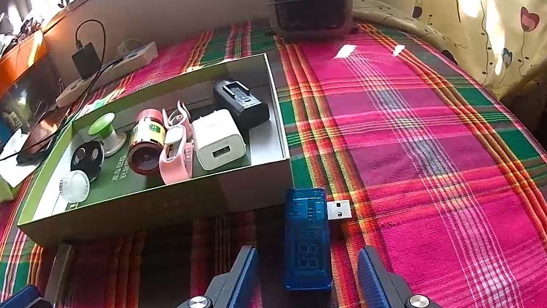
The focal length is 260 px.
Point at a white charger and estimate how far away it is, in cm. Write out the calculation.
Location: (217, 137)
Endpoints: (194, 149), (238, 129)
Apparent size = √((238 - 194)² + (149 - 129)²) = 48 px
Actual size ≈ 3.2 cm
Depth = focal length × actual size / apparent size = 260 × 3.2 / 48 = 17.3 cm
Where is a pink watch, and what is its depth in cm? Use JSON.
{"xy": [175, 162], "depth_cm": 15.4}
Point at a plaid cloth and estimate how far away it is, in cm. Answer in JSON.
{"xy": [464, 207], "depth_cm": 13.9}
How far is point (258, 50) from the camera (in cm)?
32.0
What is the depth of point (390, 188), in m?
0.15
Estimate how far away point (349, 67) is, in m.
0.26
